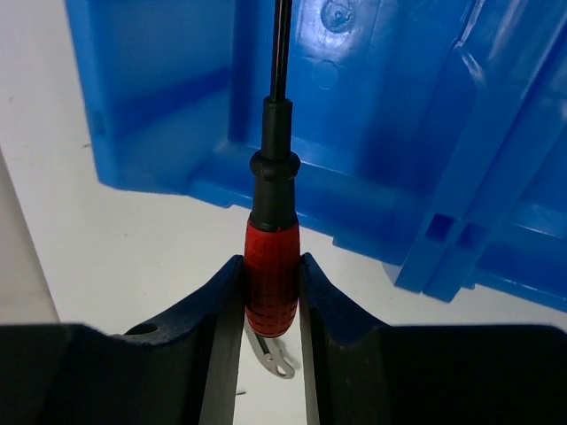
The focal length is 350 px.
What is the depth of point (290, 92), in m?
0.23
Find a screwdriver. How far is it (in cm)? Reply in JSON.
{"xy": [272, 229], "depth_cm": 12.0}
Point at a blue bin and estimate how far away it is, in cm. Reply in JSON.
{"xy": [481, 194], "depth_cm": 11.3}
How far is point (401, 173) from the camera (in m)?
0.23
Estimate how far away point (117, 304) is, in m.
0.43
